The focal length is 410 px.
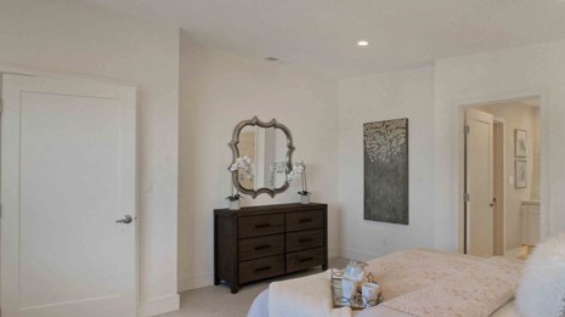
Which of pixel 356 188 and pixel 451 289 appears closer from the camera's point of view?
pixel 451 289

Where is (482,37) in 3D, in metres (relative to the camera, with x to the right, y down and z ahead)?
(1.86, -1.12, 3.79)

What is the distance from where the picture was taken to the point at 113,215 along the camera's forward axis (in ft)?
10.5

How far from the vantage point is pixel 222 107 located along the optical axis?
4.58 meters

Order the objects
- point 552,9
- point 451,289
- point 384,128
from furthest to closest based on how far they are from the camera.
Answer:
1. point 384,128
2. point 552,9
3. point 451,289

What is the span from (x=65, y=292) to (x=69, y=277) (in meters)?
0.11

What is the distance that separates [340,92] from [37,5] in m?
3.85

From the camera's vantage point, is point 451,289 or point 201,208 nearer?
point 451,289

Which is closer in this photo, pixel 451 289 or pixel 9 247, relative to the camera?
pixel 451 289

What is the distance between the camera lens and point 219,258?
4370mm

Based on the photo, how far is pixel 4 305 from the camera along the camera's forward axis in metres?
2.76

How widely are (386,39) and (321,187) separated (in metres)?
2.31

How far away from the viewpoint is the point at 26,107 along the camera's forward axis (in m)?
2.88

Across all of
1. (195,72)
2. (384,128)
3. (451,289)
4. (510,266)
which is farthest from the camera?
(384,128)

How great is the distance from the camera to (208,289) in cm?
422

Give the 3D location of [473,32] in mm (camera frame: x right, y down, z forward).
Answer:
(1708, -1127, 3669)

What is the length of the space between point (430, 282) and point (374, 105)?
3.52 meters

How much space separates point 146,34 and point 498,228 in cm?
501

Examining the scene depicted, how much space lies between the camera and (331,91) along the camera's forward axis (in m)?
5.76

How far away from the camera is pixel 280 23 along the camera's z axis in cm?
357

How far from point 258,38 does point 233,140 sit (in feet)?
3.95

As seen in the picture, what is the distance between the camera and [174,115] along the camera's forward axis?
369 cm

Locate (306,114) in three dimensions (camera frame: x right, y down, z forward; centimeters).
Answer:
(32, -58, 543)
